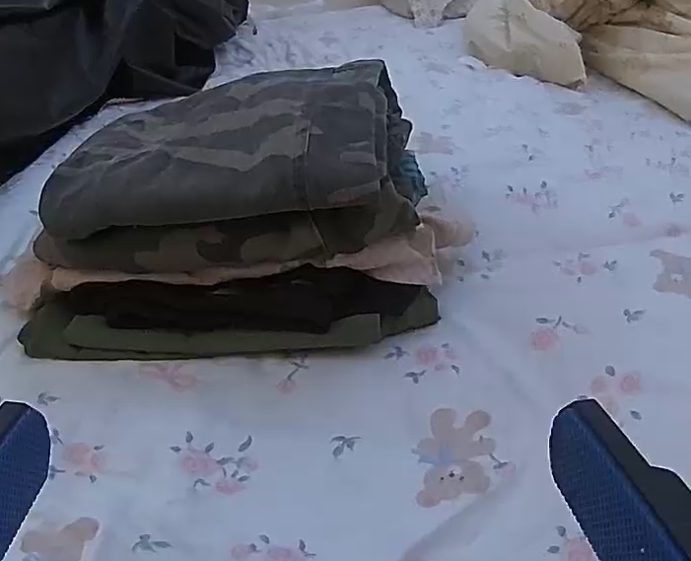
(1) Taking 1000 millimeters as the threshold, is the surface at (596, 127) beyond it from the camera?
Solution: nope
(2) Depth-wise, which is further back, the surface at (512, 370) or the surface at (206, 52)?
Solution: surface at (206, 52)
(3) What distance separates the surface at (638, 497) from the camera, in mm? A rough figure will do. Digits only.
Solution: 84
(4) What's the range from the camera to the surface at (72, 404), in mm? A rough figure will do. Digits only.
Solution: 431
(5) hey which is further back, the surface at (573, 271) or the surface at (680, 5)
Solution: surface at (680, 5)
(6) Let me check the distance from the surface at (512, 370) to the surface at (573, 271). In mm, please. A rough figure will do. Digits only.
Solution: 136
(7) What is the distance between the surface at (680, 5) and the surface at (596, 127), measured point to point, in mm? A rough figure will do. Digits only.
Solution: 288
